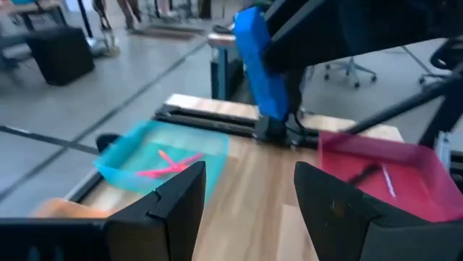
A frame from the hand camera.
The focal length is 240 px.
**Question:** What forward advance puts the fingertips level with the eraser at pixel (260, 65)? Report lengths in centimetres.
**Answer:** ~1.8 centimetres.

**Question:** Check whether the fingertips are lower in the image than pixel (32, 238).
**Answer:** No.

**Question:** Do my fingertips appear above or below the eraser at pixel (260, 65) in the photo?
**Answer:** Below.

